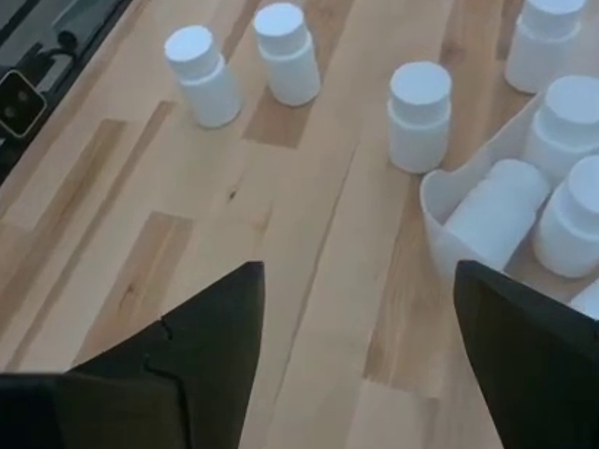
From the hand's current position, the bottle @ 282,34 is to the left.
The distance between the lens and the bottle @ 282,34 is 12.7 in.
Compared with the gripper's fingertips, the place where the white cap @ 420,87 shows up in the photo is higher.
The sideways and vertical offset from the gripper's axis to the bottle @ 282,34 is 1.3 in to the left and 1.8 in up.
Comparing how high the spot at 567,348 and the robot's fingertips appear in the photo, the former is lower.
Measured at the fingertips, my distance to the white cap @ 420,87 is 7.8 in.
